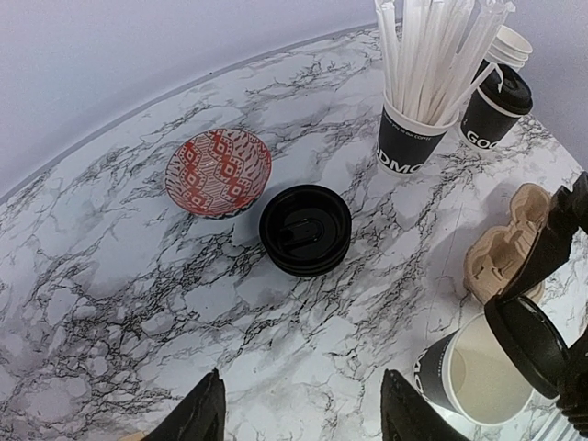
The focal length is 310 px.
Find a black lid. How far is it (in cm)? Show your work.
Position in the image: (305, 224)
Edges: (259, 231), (350, 231)
Apparent span = 350 - 259 = 91 px
Physical span ≈ 8.8 cm
Depth = focal length · physical span / apparent span = 310 · 8.8 / 91 = 30.0 cm
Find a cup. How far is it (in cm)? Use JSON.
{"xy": [466, 374], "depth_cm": 18.1}
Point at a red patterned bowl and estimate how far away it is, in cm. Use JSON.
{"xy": [217, 174], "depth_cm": 36.9}
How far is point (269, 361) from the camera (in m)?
0.285
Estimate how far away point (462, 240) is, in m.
0.348
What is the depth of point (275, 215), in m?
0.316
